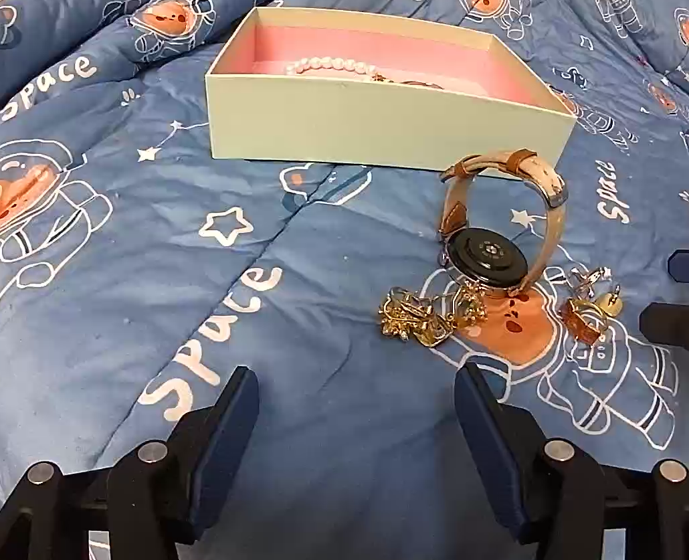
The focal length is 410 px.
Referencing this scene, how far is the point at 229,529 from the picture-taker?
0.309 feet

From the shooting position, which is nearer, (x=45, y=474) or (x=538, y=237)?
(x=45, y=474)

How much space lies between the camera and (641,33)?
377 mm

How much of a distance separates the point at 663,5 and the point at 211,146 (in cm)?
64.8

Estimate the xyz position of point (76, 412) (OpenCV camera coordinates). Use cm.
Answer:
(-8.7, 4.4, 10.8)

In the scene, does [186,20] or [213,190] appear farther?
[186,20]

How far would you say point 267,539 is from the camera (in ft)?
0.31

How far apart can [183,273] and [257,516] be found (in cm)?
9.3

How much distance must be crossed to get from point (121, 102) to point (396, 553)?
0.929ft

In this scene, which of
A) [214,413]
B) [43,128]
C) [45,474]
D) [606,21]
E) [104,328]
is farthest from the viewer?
[606,21]

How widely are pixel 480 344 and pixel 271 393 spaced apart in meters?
0.08

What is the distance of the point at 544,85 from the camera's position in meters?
0.21

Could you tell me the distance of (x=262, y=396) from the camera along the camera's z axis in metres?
0.12

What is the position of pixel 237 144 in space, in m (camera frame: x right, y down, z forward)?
(-0.056, -0.070, 0.199)

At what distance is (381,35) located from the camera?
0.28 meters

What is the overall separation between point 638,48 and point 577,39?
12.4 cm

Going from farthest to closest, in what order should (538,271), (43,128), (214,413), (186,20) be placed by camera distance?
(186,20) > (43,128) > (538,271) > (214,413)

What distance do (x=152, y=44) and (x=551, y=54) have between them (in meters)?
0.42

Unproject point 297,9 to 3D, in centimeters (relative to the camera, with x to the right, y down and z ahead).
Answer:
(-3.8, -20.7, 26.4)

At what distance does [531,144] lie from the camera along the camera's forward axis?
0.20 m

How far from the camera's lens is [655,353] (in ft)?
0.48

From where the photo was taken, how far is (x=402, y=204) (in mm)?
195

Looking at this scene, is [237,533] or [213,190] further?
[213,190]
